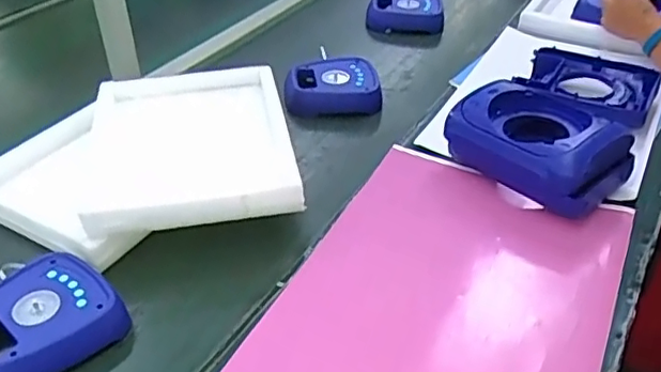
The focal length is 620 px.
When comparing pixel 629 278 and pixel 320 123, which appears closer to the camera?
pixel 629 278

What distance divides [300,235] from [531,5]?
0.745 metres

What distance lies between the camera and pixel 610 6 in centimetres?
114.8

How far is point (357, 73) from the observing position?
112.2 cm

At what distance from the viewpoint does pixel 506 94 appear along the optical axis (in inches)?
36.40

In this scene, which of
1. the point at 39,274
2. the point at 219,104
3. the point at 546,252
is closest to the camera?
the point at 39,274

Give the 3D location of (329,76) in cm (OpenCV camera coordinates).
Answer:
(-0.1, -19.5, 111.1)

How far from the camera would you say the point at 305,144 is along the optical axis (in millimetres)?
1030

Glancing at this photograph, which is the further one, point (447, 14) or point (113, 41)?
point (447, 14)

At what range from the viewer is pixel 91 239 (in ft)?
2.556

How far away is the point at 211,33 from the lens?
1856 millimetres

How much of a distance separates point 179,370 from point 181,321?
69mm

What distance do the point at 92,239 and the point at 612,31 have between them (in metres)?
0.994

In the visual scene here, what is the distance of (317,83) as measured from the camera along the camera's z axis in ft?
3.650

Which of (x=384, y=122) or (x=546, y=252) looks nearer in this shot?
(x=546, y=252)

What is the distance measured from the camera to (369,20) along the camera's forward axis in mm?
1343

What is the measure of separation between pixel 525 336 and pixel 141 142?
1.960 ft

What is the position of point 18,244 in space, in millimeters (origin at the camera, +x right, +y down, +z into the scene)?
(-420, 79, 842)

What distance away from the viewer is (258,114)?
0.983 metres

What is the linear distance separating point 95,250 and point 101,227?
30 mm

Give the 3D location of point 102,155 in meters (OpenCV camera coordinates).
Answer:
(-0.328, -0.044, 0.895)

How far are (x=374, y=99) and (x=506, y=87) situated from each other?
0.785ft

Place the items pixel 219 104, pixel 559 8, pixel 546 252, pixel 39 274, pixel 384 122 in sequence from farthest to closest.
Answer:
1. pixel 559 8
2. pixel 384 122
3. pixel 219 104
4. pixel 546 252
5. pixel 39 274
